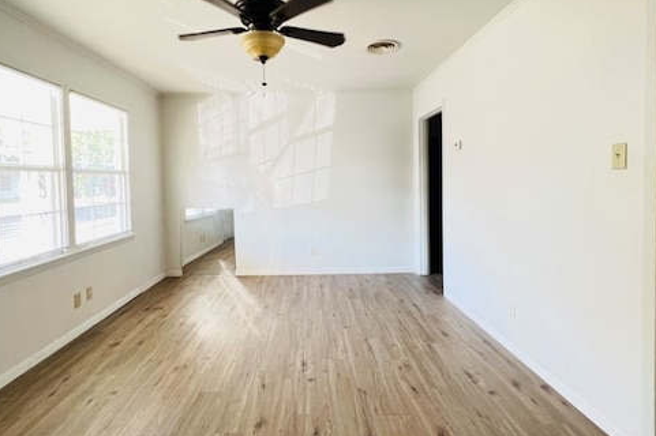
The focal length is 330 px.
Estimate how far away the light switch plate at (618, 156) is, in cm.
155.6
